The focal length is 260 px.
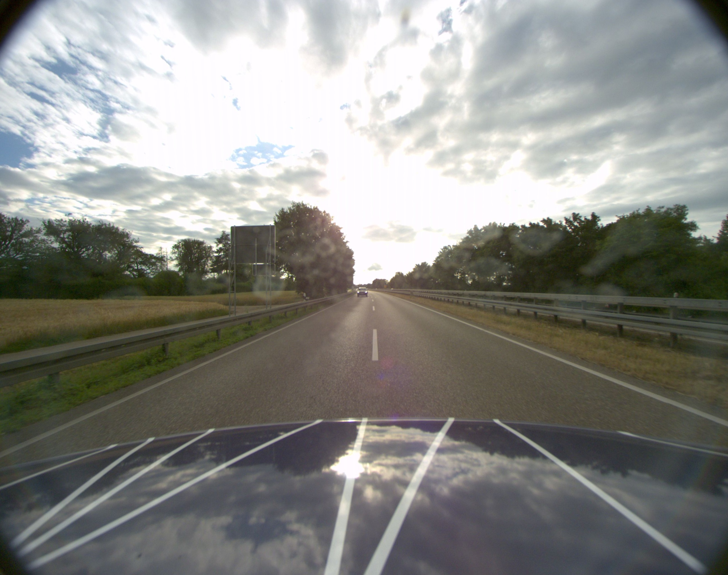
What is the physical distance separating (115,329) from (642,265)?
34023 millimetres

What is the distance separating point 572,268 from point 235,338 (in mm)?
30056

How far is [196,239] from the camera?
233 ft

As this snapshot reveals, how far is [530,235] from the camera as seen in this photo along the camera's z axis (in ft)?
95.1

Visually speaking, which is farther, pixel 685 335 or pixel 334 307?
pixel 334 307

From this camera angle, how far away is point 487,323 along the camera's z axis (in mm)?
10877

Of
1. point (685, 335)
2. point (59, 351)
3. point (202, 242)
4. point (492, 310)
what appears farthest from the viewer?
point (202, 242)

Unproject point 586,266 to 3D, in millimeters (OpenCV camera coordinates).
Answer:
(20608, -2247, 23861)

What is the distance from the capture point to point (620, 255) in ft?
63.9

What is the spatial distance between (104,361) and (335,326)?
7.48 m

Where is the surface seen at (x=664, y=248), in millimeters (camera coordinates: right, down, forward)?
(20792, -2947, 17804)

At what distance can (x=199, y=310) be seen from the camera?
21166 millimetres

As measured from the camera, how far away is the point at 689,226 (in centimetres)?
3183

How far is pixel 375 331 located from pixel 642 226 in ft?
74.5

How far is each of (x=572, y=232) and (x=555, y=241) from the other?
5.28 feet

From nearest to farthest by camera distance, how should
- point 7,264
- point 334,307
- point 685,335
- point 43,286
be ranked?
point 685,335 → point 334,307 → point 7,264 → point 43,286

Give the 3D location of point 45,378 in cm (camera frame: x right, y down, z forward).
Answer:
(-455, 125, 363)

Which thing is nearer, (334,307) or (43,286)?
(334,307)

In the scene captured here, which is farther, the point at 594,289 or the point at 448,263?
the point at 448,263

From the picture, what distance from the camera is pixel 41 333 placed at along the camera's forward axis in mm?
10668

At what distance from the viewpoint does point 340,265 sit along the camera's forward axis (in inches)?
1818

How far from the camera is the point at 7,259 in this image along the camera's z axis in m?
28.3

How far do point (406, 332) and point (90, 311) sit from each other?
22112mm
